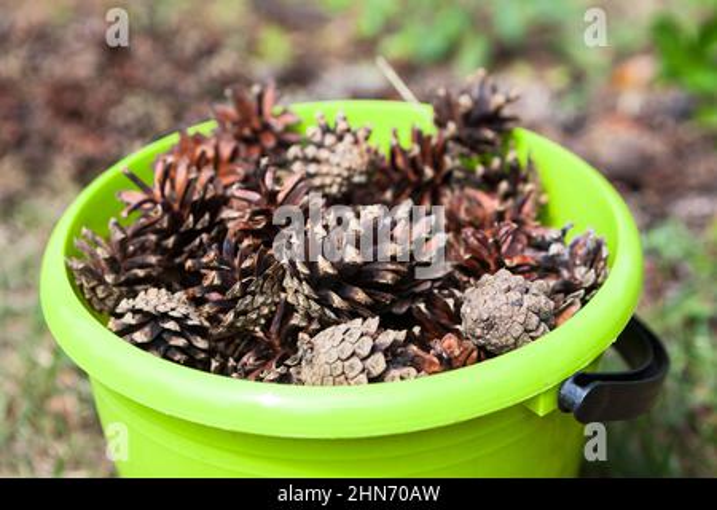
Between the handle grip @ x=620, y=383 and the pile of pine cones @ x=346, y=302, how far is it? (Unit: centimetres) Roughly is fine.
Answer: Approx. 13 cm
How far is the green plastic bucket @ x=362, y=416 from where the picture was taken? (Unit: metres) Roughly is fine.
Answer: Approx. 0.56 m
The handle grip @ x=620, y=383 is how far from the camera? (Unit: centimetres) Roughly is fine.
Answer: Approx. 61 cm
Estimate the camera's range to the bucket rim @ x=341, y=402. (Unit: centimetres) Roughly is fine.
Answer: Approx. 56 cm
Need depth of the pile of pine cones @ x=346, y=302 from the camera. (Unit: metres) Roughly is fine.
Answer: Approx. 0.61 m
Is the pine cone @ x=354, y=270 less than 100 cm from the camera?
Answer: Yes
